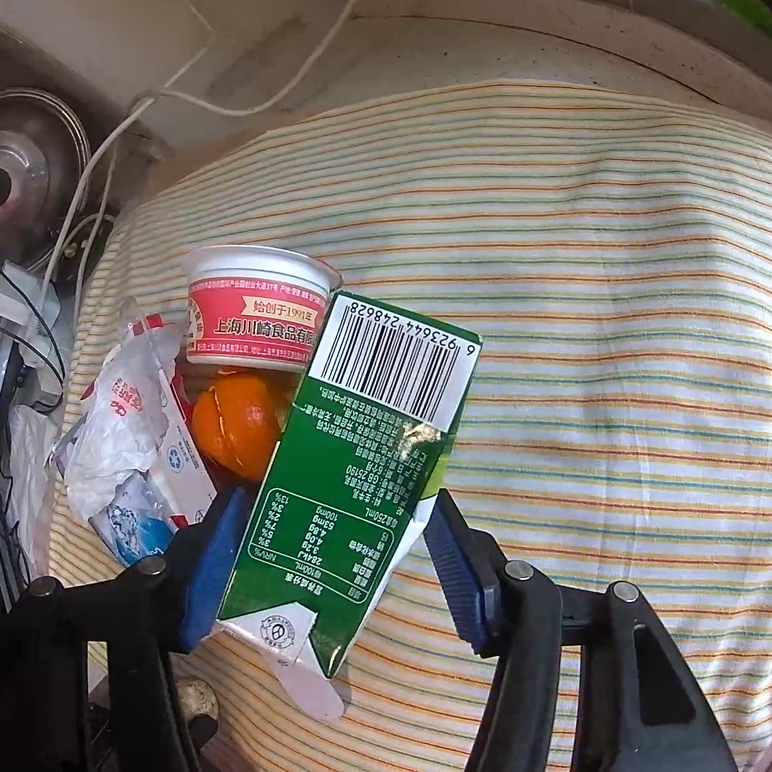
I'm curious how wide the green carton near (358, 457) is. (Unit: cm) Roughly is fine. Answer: 5 centimetres
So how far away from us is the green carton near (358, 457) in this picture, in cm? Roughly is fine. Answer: 10 centimetres
